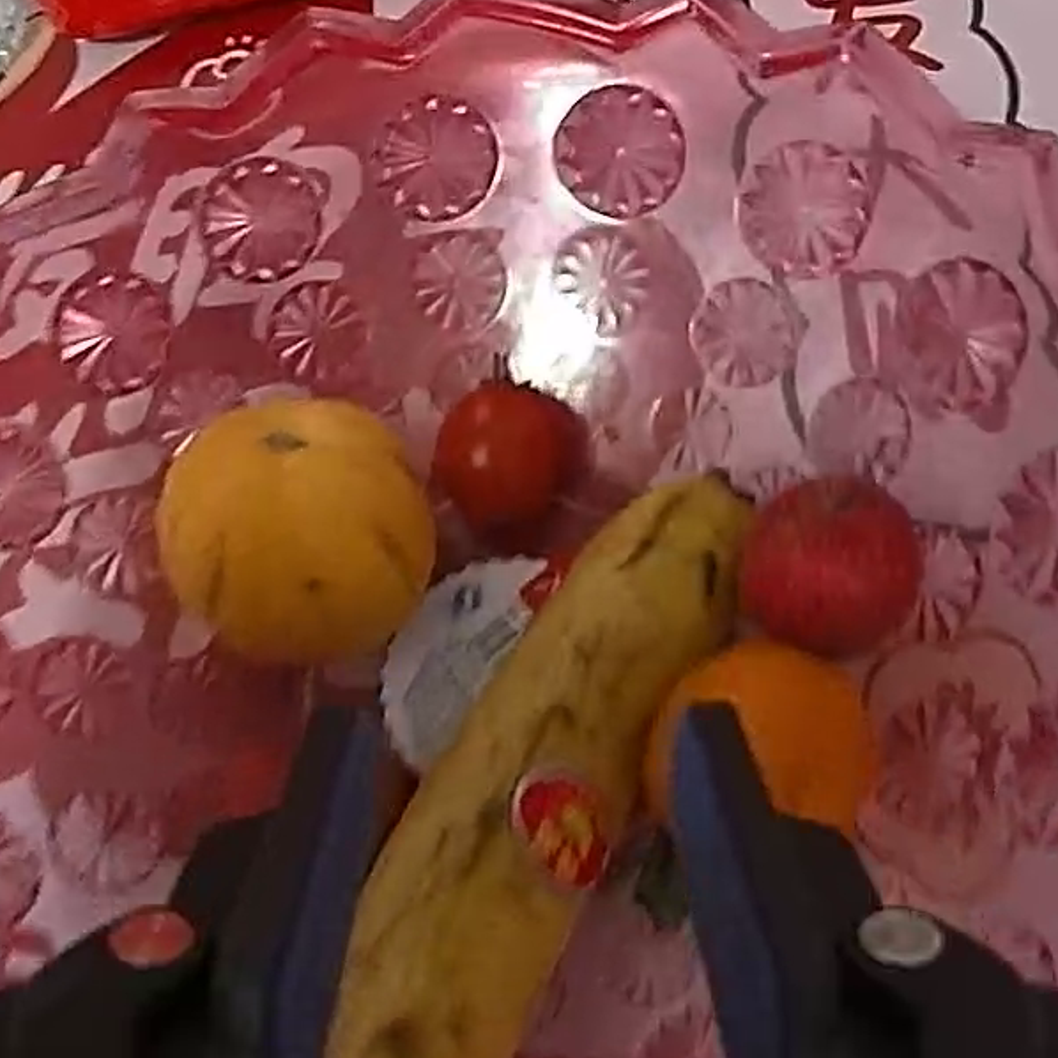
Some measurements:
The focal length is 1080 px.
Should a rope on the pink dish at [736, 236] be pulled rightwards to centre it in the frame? no
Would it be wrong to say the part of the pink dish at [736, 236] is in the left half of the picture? yes
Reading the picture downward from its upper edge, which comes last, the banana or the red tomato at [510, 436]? the banana
